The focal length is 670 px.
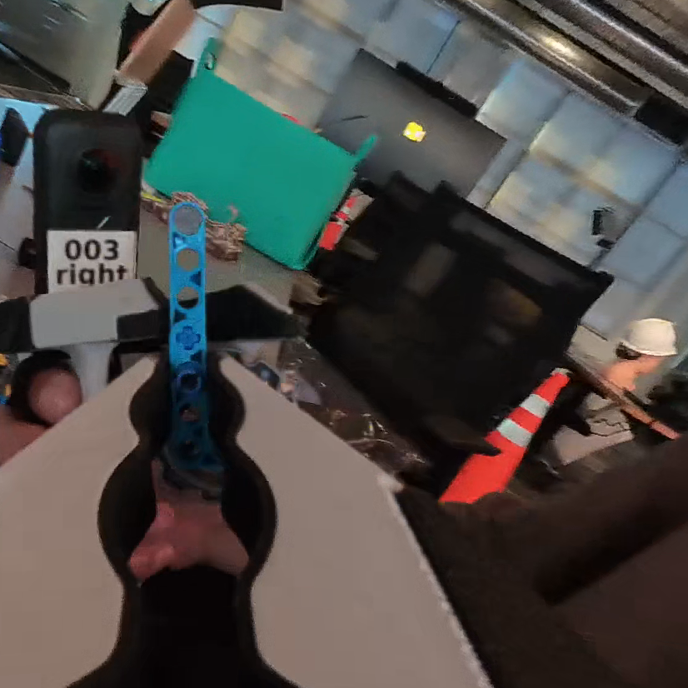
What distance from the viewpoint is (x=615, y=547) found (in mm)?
375

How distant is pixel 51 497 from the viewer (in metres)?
0.08

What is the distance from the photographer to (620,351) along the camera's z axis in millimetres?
3840

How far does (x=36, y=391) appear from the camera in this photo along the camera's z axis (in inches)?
8.88

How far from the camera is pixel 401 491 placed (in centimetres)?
9.6
